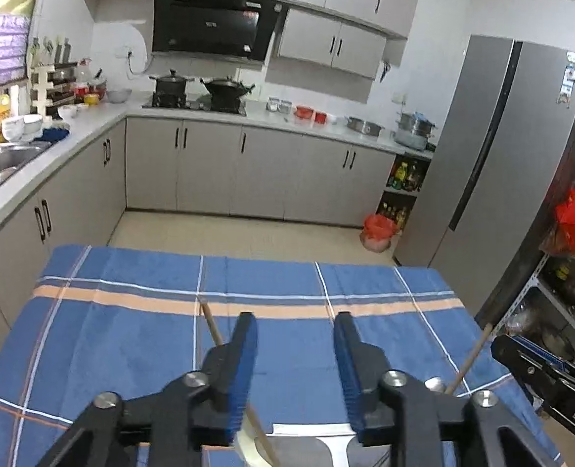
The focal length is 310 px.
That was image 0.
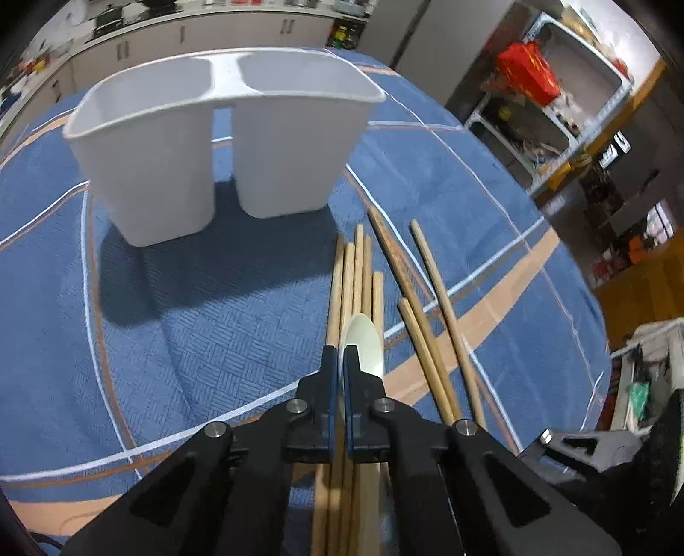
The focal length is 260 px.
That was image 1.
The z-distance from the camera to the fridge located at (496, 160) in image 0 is 132.6 centimetres.
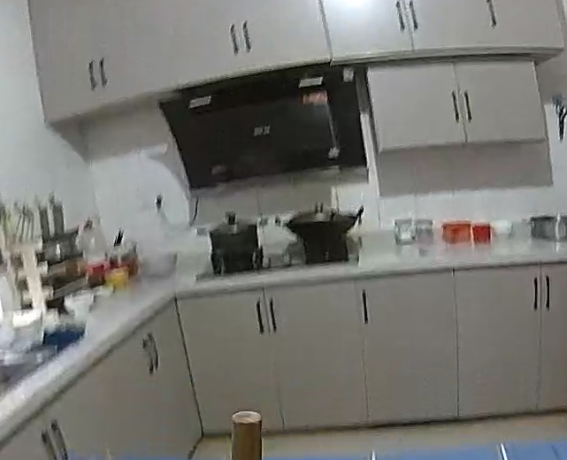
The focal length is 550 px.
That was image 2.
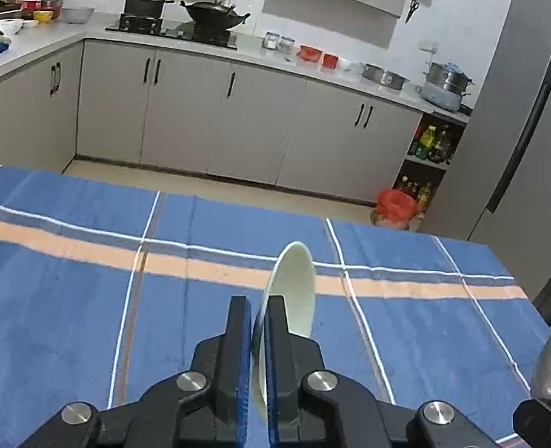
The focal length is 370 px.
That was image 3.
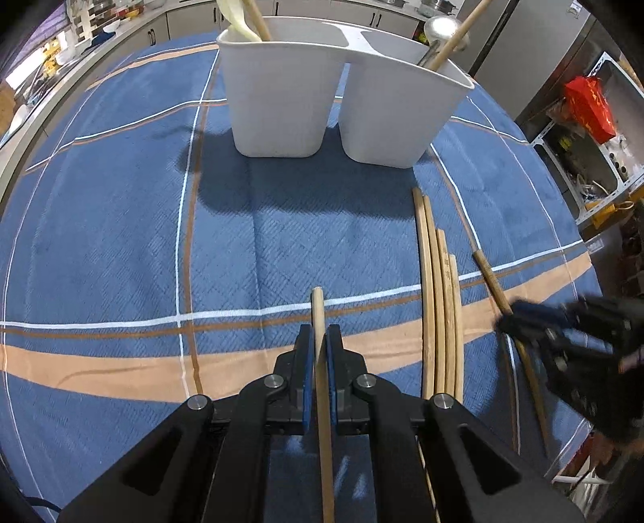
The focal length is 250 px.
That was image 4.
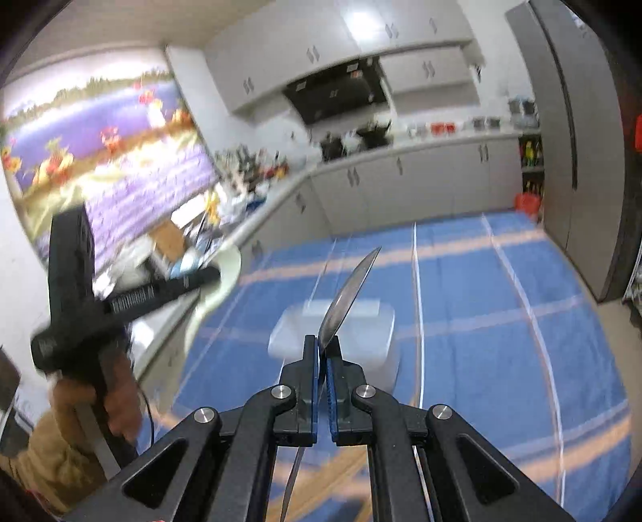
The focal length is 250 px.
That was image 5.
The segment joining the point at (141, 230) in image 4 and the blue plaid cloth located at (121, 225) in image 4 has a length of 2.1 centimetres.
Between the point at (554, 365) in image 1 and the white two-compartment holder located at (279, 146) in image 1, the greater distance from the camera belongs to the point at (554, 365) in image 1.
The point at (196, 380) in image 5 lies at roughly 40.3 centimetres from the camera.
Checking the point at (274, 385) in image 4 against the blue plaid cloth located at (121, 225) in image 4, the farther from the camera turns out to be the blue plaid cloth located at (121, 225) in image 4.
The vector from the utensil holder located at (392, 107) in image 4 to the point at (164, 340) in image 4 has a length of 19.2 centimetres.
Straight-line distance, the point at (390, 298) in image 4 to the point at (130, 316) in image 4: 15.9 centimetres.
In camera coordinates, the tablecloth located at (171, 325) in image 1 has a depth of 11.9 centimetres.
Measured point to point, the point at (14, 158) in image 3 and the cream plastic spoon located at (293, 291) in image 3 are 137.2 centimetres apart.
